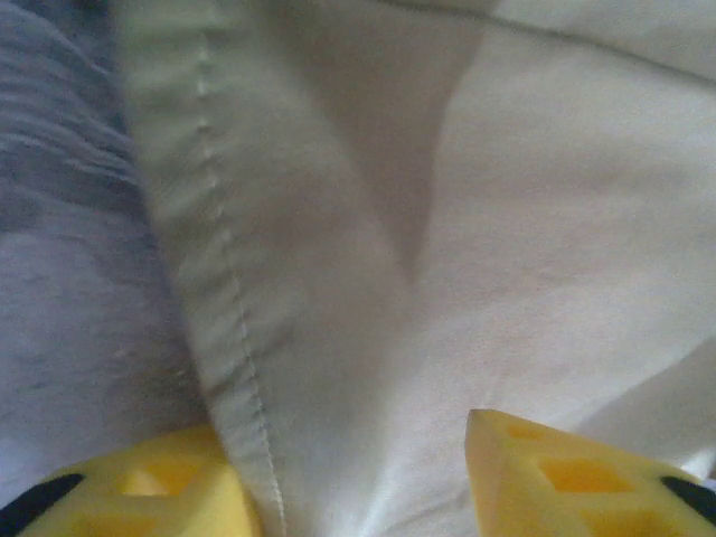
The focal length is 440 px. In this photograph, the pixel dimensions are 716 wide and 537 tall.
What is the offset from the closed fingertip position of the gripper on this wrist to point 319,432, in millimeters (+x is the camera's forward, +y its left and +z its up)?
(0, 11, 0)

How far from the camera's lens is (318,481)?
0.10 m

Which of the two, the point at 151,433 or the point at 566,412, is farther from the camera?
the point at 566,412

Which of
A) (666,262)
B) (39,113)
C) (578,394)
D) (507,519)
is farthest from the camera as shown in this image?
(578,394)

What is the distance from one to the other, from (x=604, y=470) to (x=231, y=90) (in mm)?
79

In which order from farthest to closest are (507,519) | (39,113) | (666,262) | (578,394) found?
(578,394), (666,262), (507,519), (39,113)

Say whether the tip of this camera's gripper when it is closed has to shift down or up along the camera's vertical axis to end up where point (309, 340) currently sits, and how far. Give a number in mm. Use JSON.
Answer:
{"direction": "up", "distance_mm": 22}

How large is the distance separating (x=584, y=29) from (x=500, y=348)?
75mm

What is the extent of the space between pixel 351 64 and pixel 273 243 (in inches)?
1.16

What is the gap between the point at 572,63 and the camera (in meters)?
0.08

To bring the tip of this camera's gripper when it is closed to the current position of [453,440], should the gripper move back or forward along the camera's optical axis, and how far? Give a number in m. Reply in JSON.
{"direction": "forward", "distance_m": 0.037}

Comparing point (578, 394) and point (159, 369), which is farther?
point (578, 394)

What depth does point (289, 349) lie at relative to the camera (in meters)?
0.08

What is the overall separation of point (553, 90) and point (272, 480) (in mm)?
95

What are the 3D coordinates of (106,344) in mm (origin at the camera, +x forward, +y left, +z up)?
(68, 40, -12)

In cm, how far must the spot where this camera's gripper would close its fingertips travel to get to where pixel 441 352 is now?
2.6

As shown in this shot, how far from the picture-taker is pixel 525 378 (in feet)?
0.43

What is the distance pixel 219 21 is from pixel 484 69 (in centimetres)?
4.4

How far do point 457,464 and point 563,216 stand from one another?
0.271 feet

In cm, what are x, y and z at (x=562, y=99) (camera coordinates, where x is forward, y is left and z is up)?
(8.7, -4.0, 3.4)

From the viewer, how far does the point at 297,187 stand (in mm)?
68

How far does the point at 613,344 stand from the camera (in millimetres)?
150

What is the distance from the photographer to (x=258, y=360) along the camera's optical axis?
7.8 cm

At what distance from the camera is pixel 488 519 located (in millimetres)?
81

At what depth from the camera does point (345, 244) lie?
0.255 ft

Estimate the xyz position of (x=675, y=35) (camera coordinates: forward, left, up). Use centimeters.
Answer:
(9.1, -6.5, 4.9)

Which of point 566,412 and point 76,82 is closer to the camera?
point 76,82
